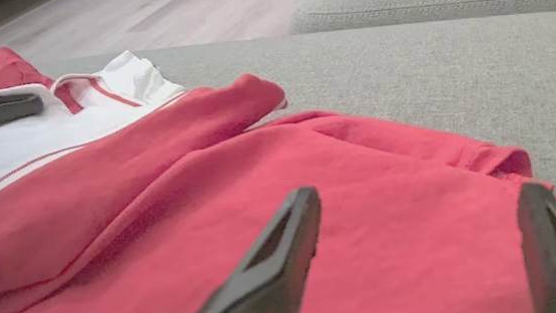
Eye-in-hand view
Prompt: I'm trying to figure out if the surface at (x=103, y=147) or the surface at (x=427, y=261) is closer to the camera. Which? Reply in plain English.
Response: The surface at (x=427, y=261) sits closer.

Prompt: Depth comparison between the surface at (x=272, y=24) and the surface at (x=500, y=284): which is farther? Reply in plain English.
Response: the surface at (x=272, y=24)

Prompt: What's the depth of the surface at (x=121, y=115) in this frame, in mm? Reply in plain English.
Response: Depth: 293 mm.

Prompt: What's the depth of the surface at (x=60, y=250) in this frame, in mm? Reply in plain English.
Response: Its depth is about 211 mm.

